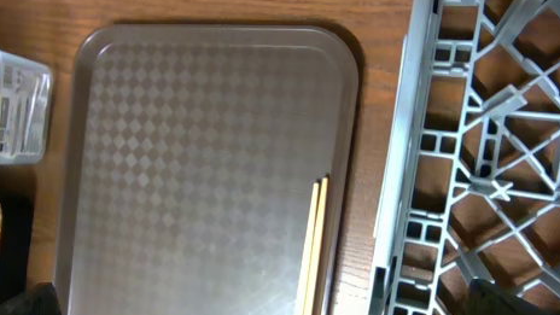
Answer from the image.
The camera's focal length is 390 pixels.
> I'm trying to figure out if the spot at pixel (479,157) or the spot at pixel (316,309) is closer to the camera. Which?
Going with the spot at pixel (479,157).
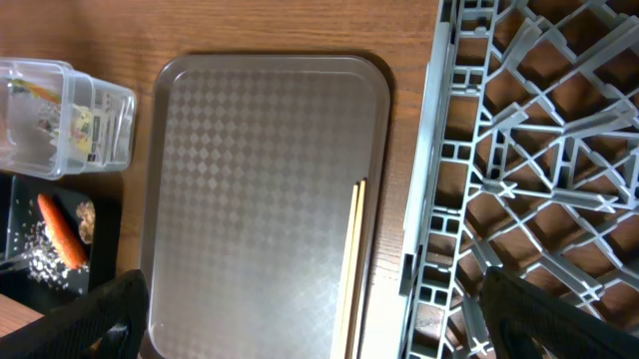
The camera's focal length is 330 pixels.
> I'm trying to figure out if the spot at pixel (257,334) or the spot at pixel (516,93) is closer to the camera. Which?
Going with the spot at pixel (516,93).
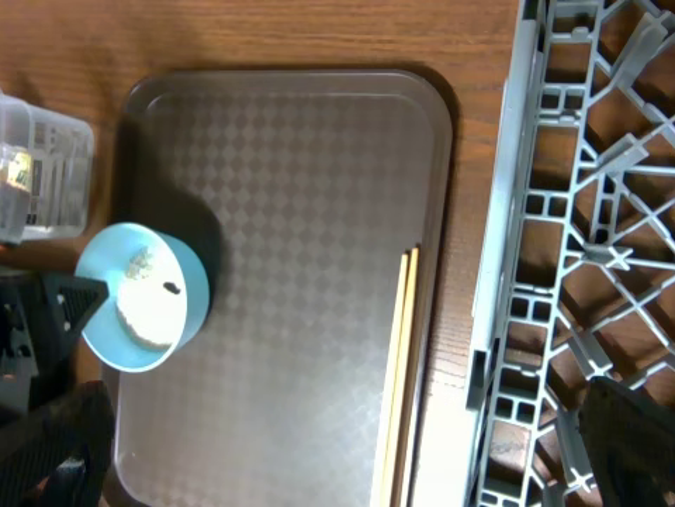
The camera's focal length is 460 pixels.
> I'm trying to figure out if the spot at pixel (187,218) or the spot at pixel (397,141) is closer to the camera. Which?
Going with the spot at pixel (397,141).
